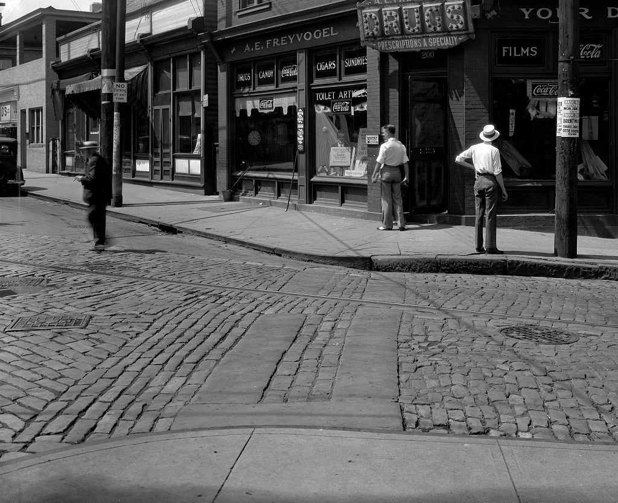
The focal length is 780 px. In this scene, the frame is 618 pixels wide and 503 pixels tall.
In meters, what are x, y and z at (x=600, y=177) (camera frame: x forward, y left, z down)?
(14.11, -5.26, -1.35)

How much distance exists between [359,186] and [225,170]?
5215 millimetres

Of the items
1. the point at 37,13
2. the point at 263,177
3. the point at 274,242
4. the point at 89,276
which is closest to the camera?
the point at 89,276

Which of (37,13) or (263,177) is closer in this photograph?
(263,177)

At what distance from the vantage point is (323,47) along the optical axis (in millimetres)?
16781

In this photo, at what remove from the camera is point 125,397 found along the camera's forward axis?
17.5 ft

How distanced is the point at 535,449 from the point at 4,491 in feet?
9.12

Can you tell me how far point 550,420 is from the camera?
4875mm

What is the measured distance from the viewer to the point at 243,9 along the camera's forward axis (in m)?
18.8

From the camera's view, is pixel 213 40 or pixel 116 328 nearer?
pixel 116 328

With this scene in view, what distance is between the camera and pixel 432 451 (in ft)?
14.1

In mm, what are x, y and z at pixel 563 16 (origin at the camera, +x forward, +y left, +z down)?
(10883, -3554, -3276)

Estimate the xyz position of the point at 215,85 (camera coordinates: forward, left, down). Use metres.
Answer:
(21.31, 2.56, -4.54)

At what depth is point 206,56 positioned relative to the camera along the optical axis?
69.1 ft

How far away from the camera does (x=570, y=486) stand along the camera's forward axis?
12.6ft

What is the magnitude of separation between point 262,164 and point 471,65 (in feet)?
22.0

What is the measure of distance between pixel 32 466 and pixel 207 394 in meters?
1.51

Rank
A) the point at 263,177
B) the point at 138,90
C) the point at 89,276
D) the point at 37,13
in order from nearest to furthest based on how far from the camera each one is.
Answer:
1. the point at 89,276
2. the point at 263,177
3. the point at 138,90
4. the point at 37,13

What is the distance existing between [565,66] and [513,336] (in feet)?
18.0

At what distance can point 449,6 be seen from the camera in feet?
45.1

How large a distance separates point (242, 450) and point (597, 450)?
1.96 m

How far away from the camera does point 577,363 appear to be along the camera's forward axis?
6.12 meters
